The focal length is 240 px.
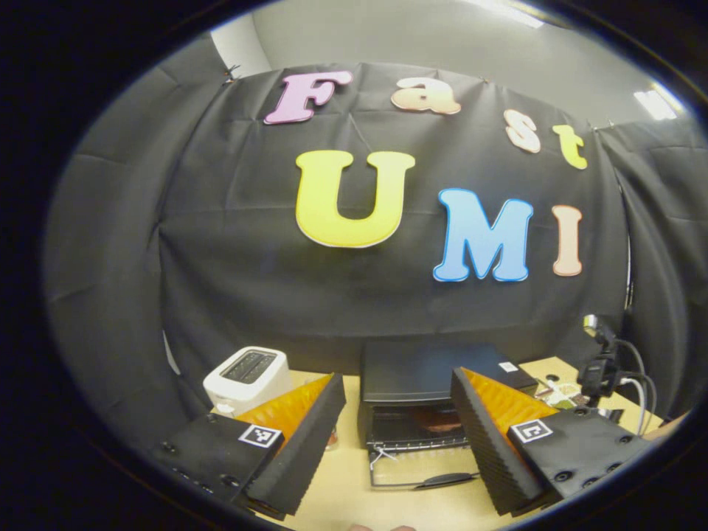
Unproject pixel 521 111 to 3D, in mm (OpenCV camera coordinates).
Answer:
(669, -772, 599)

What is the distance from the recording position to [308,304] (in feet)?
2.203

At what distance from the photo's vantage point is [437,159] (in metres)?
0.640

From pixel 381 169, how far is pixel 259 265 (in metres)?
0.476

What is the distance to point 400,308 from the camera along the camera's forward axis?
0.665 meters

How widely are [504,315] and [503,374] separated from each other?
36.5 cm

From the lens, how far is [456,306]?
65.9 centimetres

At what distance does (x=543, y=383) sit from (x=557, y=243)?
0.576m

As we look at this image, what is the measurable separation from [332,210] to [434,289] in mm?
390

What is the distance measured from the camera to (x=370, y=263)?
2.152ft

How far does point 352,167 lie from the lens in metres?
0.655

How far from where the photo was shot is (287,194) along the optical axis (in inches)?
25.58

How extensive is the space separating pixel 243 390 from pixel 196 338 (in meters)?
0.526

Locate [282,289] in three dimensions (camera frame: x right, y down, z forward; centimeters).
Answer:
(-21.3, 7.8, 66.9)

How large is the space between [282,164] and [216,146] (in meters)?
0.322

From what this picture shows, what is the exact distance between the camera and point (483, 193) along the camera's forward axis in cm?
64.0

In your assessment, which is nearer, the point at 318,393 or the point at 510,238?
the point at 318,393

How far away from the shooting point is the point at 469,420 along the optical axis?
84 mm

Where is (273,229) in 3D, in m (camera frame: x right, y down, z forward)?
(-0.235, -0.117, 0.654)

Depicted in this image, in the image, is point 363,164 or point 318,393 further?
point 363,164

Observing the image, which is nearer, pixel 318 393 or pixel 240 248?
pixel 318 393
